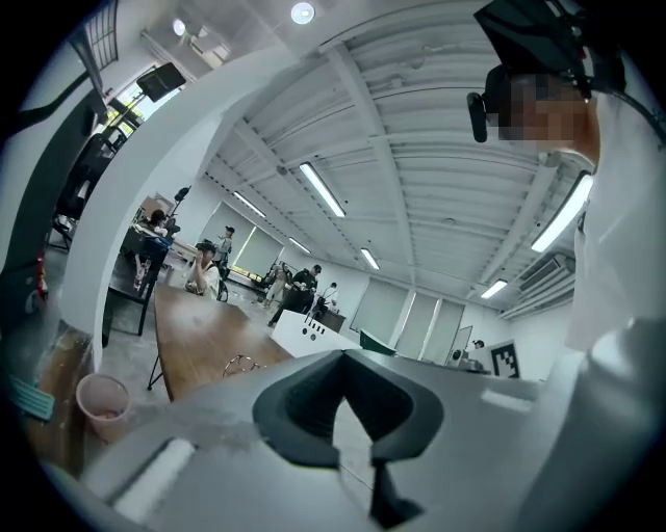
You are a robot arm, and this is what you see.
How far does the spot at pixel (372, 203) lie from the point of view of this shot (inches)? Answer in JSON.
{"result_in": 104.7}

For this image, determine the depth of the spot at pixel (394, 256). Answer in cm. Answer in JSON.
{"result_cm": 411.7}

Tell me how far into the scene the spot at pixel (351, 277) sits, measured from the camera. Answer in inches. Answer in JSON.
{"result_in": 201.0}

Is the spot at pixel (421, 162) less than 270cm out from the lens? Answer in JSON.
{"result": true}

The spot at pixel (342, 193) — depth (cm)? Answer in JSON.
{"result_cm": 273.6}

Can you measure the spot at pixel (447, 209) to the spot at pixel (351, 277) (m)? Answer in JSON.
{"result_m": 3.558}

